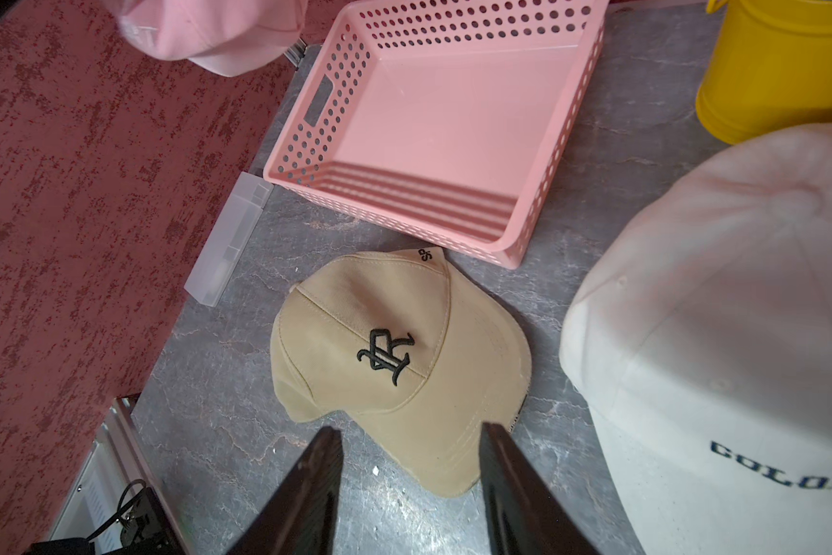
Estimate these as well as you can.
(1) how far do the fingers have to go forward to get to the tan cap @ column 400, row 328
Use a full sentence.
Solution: Projected onto the approach axis, the distance from the fingertips to the tan cap @ column 400, row 328 comes to 0.167 meters.
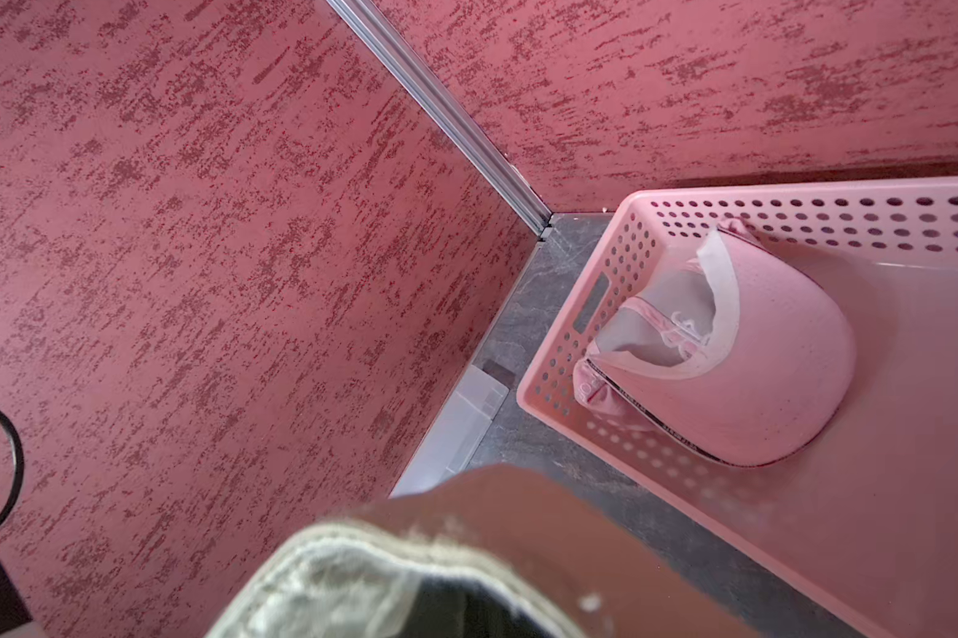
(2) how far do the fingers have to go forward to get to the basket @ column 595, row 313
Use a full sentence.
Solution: Projected onto the approach axis, the distance from the fingertips to the basket @ column 595, row 313 comes to 0.317 meters.
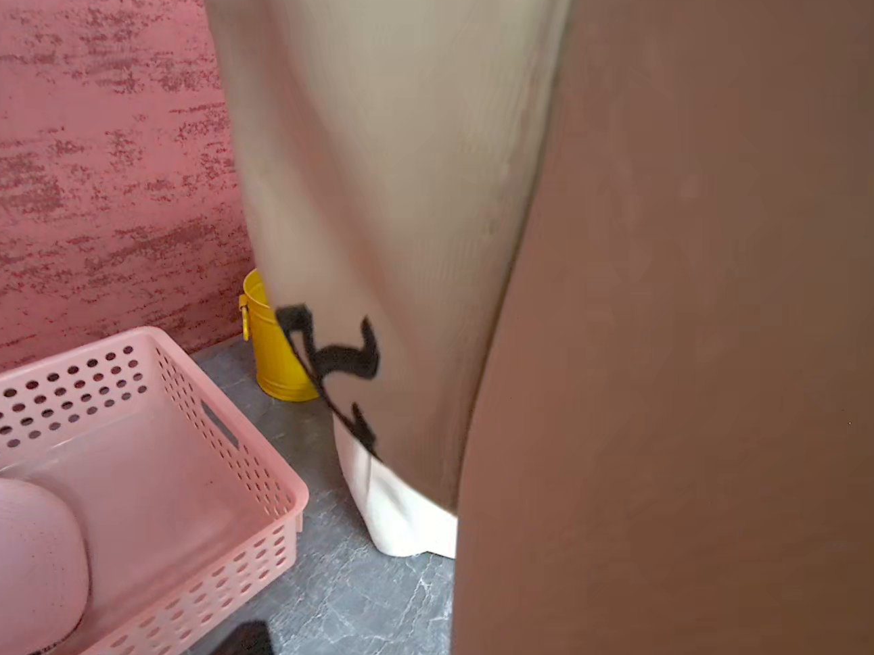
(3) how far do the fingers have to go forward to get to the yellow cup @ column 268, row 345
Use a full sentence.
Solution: Projected onto the approach axis, the distance from the fingertips to the yellow cup @ column 268, row 345 comes to 0.373 meters.
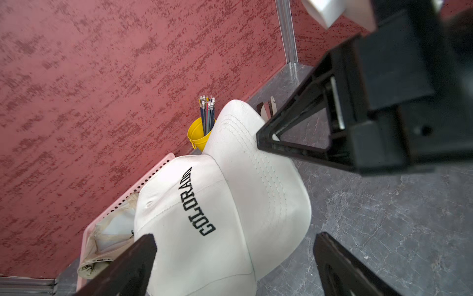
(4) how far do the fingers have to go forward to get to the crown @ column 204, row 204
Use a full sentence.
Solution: Projected onto the approach axis, the distance from the fingertips to the crown @ column 204, row 204 comes to 0.064 meters.
